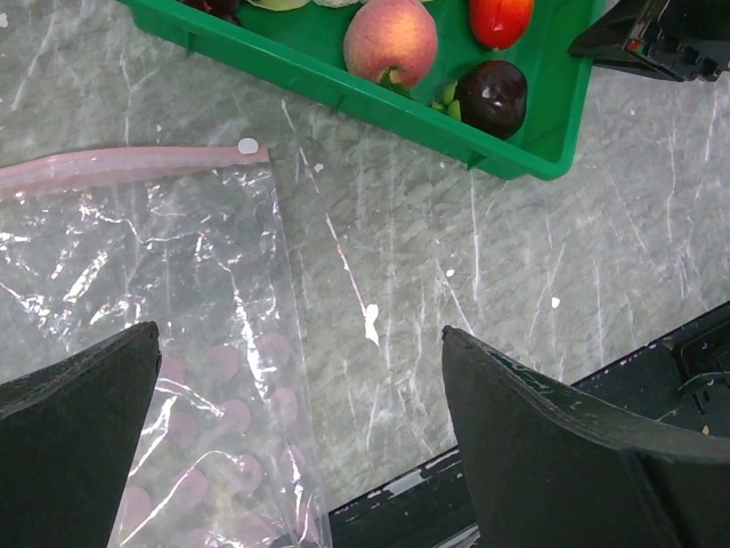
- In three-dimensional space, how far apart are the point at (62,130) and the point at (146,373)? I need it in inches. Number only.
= 11.6
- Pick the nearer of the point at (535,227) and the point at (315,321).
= point at (315,321)
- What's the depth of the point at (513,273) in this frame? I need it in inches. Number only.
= 17.8
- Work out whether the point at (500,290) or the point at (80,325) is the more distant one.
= point at (500,290)
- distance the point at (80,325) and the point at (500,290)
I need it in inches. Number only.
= 13.4
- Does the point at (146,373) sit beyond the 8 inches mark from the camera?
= No
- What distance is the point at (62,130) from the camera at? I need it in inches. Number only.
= 13.5
